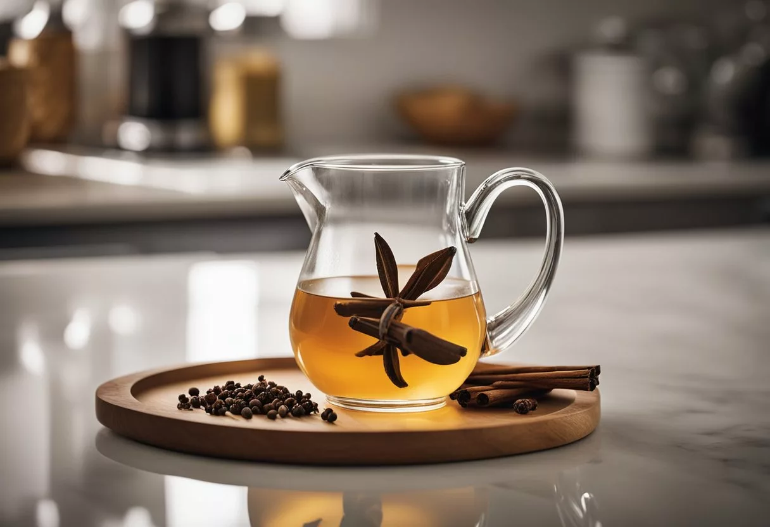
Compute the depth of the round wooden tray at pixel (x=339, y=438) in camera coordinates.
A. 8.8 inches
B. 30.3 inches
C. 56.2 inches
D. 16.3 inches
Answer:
B. 30.3 inches
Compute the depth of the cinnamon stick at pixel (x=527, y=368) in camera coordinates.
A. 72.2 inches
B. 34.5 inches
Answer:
B. 34.5 inches
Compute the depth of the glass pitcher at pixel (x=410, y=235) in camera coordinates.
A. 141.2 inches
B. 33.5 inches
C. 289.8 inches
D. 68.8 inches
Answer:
B. 33.5 inches
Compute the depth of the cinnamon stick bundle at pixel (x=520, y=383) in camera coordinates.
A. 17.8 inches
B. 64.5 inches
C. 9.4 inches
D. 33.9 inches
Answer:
D. 33.9 inches
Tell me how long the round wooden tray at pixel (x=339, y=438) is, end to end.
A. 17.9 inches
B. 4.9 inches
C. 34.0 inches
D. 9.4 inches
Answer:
D. 9.4 inches
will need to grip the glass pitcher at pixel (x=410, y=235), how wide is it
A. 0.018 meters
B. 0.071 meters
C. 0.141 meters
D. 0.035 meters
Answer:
C. 0.141 meters
